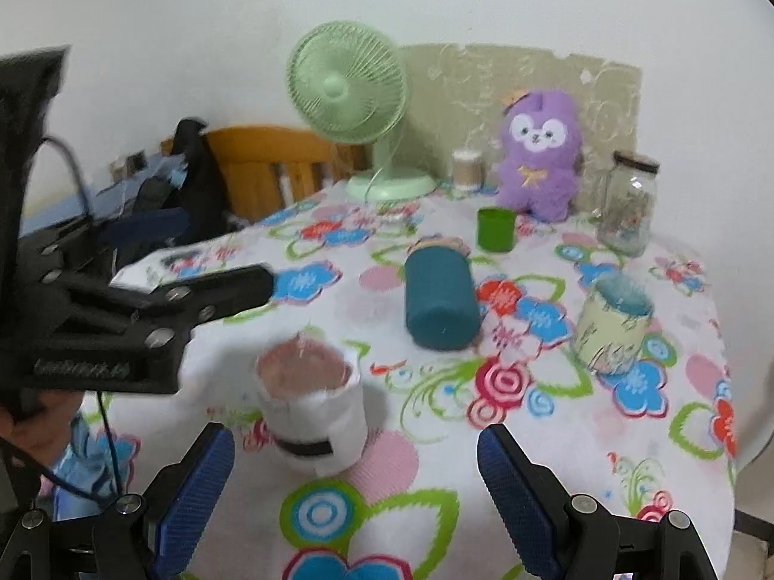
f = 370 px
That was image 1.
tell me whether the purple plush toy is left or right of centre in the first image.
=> Right
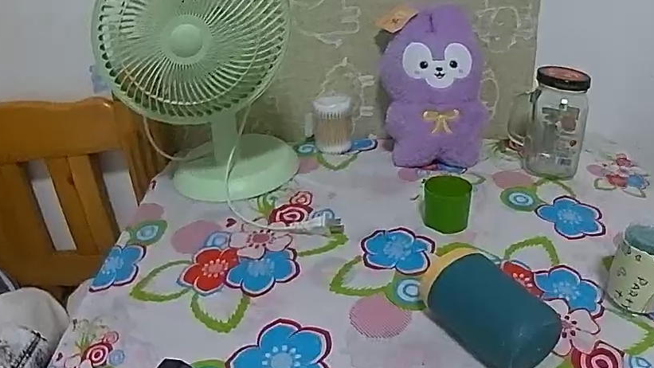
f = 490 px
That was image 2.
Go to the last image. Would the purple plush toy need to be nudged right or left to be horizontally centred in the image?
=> Left
